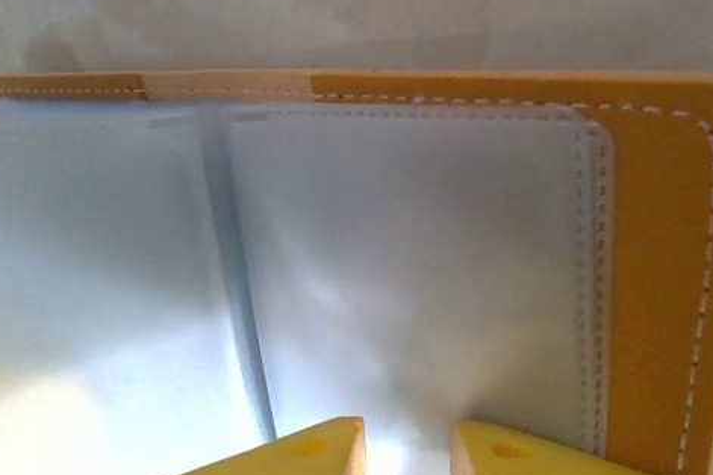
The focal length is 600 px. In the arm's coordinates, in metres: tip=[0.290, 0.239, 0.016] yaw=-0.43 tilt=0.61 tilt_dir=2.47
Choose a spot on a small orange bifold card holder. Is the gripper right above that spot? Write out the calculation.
Small orange bifold card holder: pixel (681, 133)
Spot straight below the gripper: (417, 447)
Error right in the image ≈ 0.032 m
Error up in the image ≈ 0.052 m
Image right, in the arm's axes = (cos(yaw), sin(yaw)) = (cos(-0.43), sin(-0.43)) = (0.909, -0.417)
Image up, in the arm's axes = (-sin(yaw), cos(yaw)) = (0.417, 0.909)
Move = error right * image right + error up * image up = 0.032 * (0.909, -0.417) + 0.052 * (0.417, 0.909) = (0.051, 0.034) m
Target = tip + move = (0.290, 0.239) + (0.051, 0.034) = (0.341, 0.273) m
Length of the move = sqrt(0.051^2 + 0.034^2) = 0.061 m
Lined up (within 0.02 m)? 0.061 >= 0.02, so no
